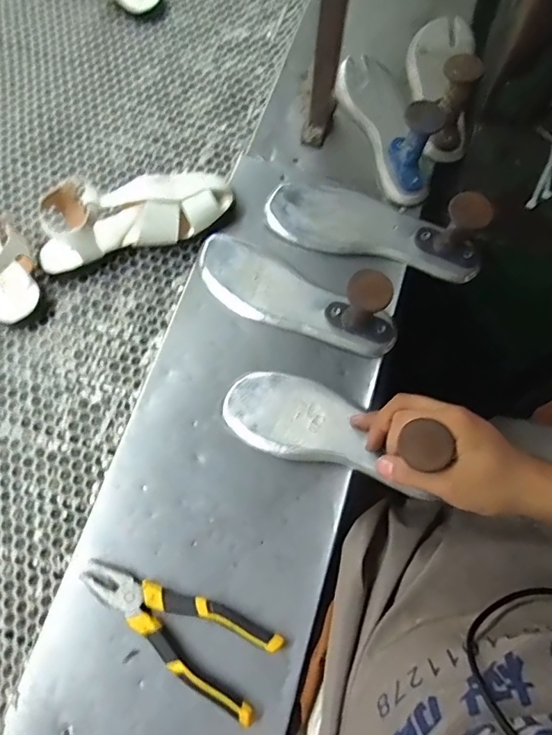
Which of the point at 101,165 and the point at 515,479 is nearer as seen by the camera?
the point at 515,479

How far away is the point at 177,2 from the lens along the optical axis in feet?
2.598

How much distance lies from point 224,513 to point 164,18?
0.758 meters

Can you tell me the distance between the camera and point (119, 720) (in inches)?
17.54

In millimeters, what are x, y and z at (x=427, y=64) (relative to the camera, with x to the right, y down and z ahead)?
(211, -422, 694)

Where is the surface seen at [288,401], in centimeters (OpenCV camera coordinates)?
(1.4, 3.6, 53.2)

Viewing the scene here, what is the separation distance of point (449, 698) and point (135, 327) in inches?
18.89

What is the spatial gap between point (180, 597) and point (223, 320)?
0.966ft

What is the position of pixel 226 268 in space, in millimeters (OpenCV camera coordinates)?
(-58, -116, 582)

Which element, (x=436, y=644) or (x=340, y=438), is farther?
(x=340, y=438)

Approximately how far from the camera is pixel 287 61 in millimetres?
733

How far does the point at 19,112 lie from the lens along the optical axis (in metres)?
0.727

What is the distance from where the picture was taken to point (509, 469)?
1.357 ft

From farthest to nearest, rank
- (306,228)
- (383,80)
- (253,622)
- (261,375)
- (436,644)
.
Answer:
(383,80) > (306,228) > (261,375) > (253,622) > (436,644)

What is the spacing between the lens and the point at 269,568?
496 mm

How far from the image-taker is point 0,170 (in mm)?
691

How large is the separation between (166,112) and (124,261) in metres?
0.250

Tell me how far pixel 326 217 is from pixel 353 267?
0.070 metres

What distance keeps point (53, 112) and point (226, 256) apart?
381mm

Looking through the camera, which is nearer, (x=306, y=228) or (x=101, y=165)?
(x=306, y=228)

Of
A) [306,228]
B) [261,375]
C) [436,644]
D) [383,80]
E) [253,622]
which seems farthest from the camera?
[383,80]

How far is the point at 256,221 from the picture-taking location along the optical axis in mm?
627

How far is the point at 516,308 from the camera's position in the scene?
811 mm
